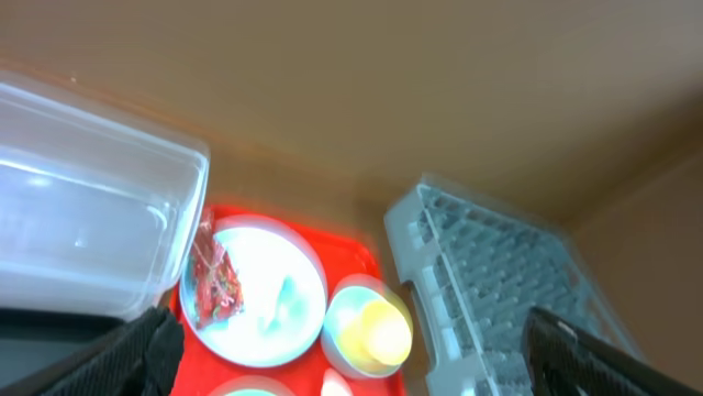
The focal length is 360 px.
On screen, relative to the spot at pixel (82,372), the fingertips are higher.
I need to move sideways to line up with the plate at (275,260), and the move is 109 mm left.
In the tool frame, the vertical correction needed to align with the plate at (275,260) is 226 mm down.
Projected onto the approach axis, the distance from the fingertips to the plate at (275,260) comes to 342 mm.
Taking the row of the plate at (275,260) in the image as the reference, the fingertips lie below it.
